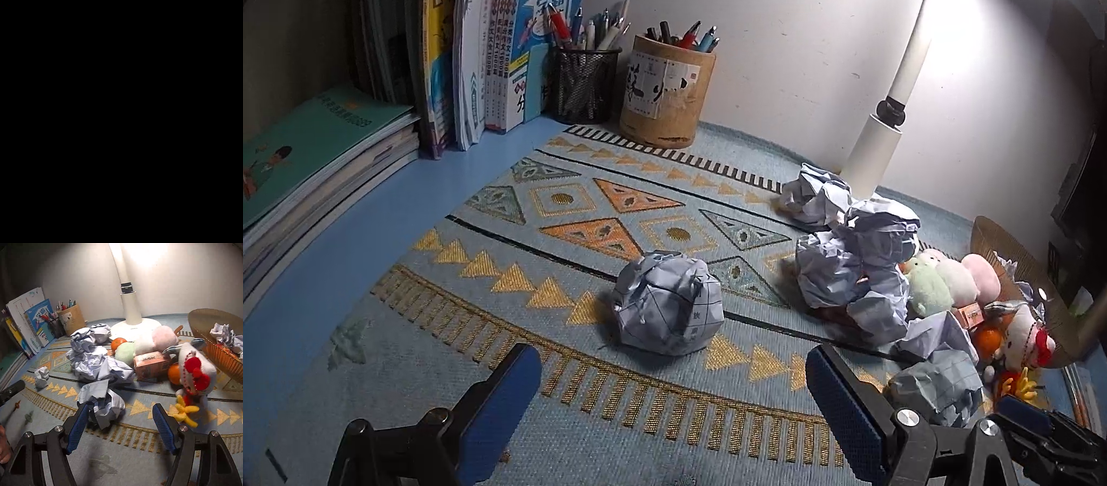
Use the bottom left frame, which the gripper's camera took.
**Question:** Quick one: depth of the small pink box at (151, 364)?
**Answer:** ~0.167 metres

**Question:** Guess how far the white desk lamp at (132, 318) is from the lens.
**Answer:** ~0.325 metres

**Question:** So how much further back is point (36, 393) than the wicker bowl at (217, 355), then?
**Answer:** ~0.111 metres

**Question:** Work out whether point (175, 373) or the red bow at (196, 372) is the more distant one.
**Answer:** Point (175, 373)

